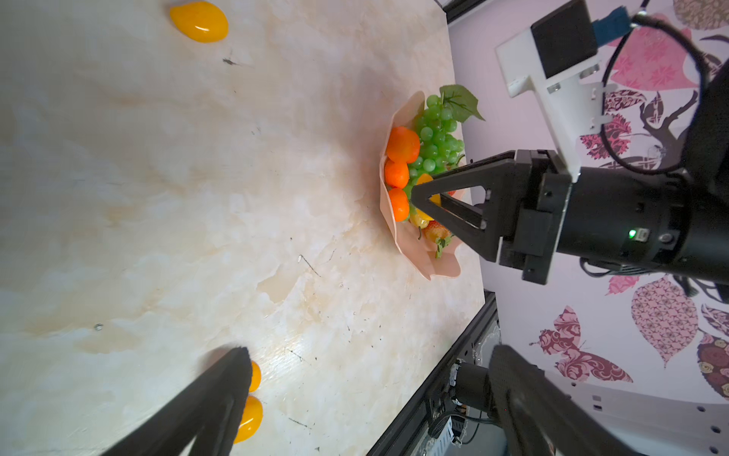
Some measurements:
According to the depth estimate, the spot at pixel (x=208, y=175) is 0.201 m from the camera.
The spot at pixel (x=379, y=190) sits 0.367 m from the camera.
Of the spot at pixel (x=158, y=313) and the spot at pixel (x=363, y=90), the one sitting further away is the spot at pixel (x=363, y=90).
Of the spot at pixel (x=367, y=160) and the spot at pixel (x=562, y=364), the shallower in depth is the spot at pixel (x=367, y=160).
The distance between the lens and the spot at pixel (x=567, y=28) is 0.141 m.
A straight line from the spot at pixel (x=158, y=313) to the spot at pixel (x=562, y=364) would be 0.843 m long.
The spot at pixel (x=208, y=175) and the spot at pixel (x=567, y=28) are 0.253 m apart.
